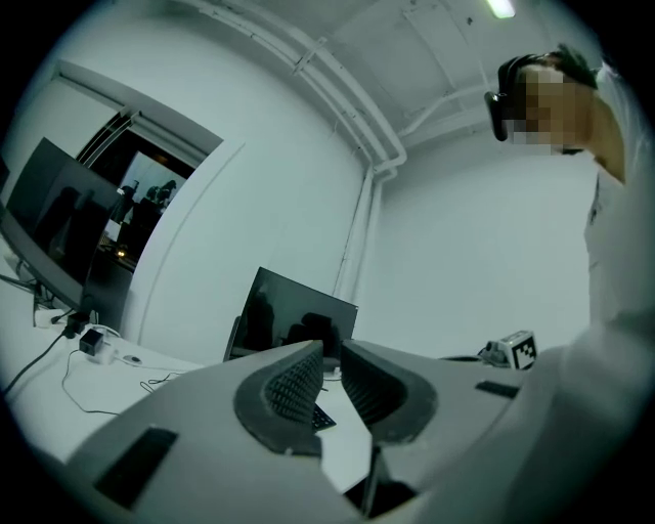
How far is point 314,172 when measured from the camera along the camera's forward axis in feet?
3.665

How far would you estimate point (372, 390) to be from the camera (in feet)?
0.216

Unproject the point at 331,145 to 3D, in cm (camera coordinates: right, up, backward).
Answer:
(1.0, 112.7, -129.5)

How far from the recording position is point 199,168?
551 mm

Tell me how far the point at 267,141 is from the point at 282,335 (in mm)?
1160

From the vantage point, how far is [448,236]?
3.615 feet

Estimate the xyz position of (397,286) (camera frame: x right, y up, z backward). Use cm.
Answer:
(56.4, -20.7, -121.8)

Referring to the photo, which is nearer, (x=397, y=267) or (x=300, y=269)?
(x=300, y=269)

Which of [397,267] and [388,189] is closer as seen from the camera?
[397,267]

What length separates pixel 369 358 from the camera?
0.244ft

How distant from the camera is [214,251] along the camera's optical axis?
2.033 feet

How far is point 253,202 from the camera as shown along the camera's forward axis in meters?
0.771

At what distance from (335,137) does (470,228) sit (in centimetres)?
155.4

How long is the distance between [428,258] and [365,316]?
0.721 m

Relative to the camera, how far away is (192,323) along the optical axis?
51.4 centimetres

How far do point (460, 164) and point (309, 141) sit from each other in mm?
1660
